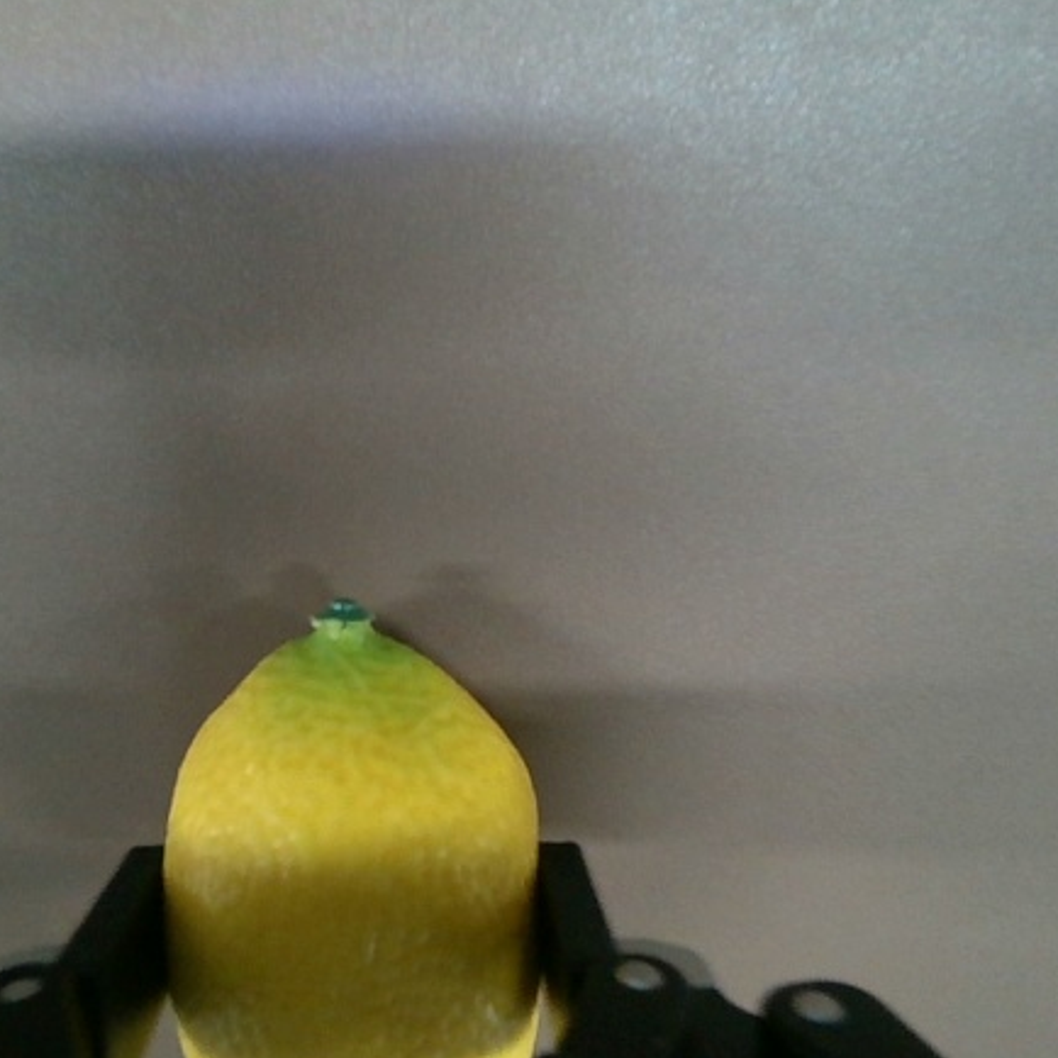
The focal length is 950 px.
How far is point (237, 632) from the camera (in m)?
0.17
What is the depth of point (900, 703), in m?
0.16
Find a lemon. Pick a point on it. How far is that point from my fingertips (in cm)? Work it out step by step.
Where the fingertips would meet: at (356, 881), depth ~ 16.4 cm
Lemon: at (349, 852), depth ~ 12.6 cm
Forward = object depth - fingertip depth = 12.6 - 16.4 = -3.8 cm
Right of the fingertips ~ 0.2 cm
Down from the fingertips ~ -1.8 cm
Distance = sqrt(forward**2 + right**2 + down**2) = sqrt((-3.8)**2 + 0.2**2 + (-1.8)**2) = 4.2 cm
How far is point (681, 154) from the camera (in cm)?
13.2
